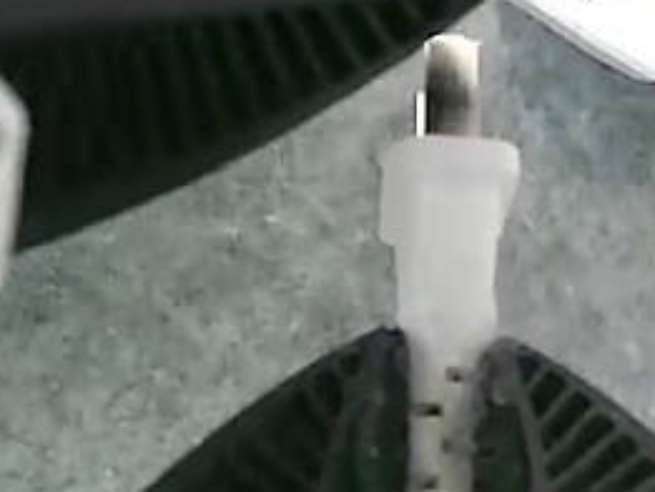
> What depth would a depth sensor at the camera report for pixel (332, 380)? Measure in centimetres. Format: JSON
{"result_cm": 12.9}
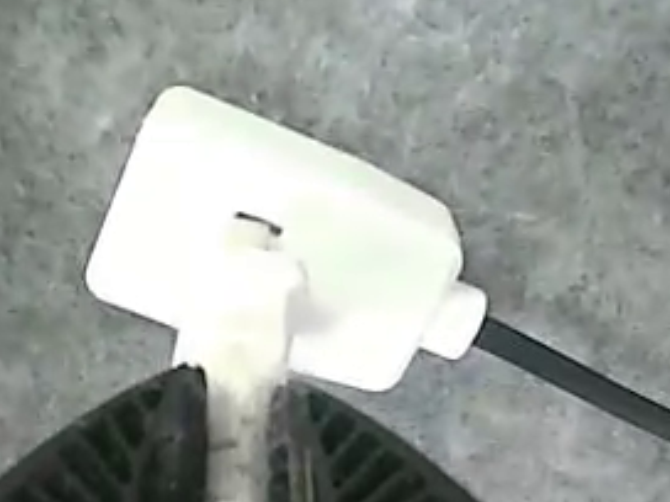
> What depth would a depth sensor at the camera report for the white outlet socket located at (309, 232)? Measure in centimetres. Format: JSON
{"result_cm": 15.2}
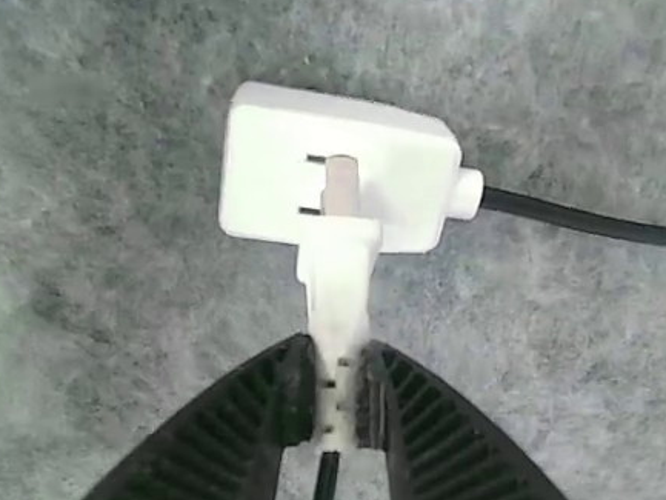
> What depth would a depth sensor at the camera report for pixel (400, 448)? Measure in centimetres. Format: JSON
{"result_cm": 10.5}
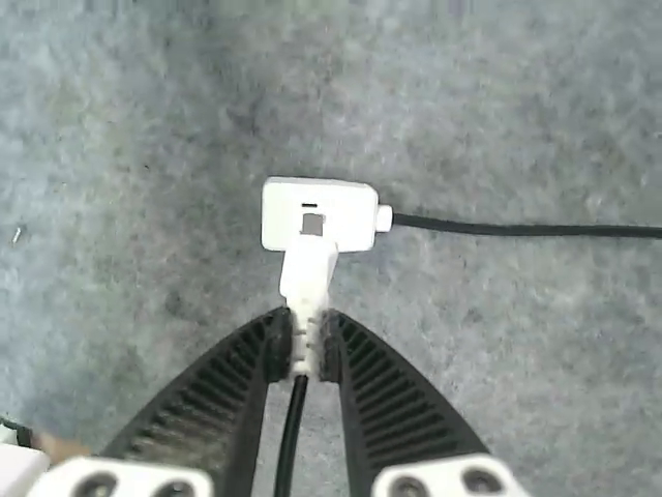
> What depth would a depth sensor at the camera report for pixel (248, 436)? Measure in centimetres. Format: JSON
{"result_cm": 9.5}
